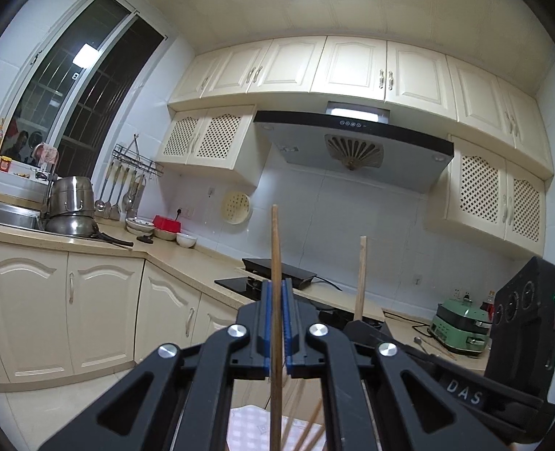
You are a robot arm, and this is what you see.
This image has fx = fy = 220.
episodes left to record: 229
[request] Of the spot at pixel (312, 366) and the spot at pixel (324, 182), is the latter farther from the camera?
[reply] yes
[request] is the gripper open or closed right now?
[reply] can't tell from this view
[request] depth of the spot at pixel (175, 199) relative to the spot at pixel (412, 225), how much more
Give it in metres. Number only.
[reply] 0.634
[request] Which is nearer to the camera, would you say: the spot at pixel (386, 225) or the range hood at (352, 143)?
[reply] range hood at (352, 143)
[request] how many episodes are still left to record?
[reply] there are 229 episodes left to record.
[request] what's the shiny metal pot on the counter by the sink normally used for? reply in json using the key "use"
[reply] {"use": "cooking food"}
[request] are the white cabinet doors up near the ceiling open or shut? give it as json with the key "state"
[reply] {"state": "shut"}
